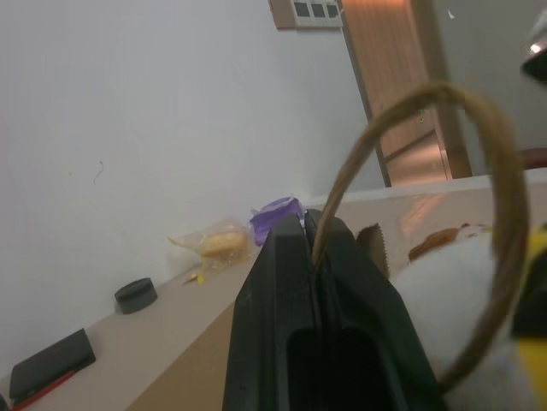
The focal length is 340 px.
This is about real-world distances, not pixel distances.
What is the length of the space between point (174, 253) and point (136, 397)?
0.38 metres

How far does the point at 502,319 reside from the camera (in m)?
0.07

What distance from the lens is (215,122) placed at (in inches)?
32.04

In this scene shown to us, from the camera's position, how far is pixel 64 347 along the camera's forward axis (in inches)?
19.88

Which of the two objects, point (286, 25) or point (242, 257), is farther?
point (286, 25)

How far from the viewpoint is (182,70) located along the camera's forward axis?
77.8 cm

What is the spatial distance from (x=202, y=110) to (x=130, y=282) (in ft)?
1.37

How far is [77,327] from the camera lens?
1.909ft

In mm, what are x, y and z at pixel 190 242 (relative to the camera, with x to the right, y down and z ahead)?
(-161, 70, 658)

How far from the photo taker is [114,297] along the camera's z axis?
628 millimetres

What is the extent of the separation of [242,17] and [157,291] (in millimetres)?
720

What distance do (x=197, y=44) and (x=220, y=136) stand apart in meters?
0.23

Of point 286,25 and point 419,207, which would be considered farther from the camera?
point 286,25

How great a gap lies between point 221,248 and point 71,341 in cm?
28.1

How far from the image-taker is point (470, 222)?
1.569 ft

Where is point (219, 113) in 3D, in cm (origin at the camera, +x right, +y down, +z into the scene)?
(-13.1, -22.9, 82.1)

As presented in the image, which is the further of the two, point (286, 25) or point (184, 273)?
point (286, 25)

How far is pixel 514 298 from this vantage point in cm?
7.1

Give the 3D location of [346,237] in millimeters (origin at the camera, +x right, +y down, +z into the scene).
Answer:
(15, 6, 70)

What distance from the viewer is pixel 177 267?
2.330 ft
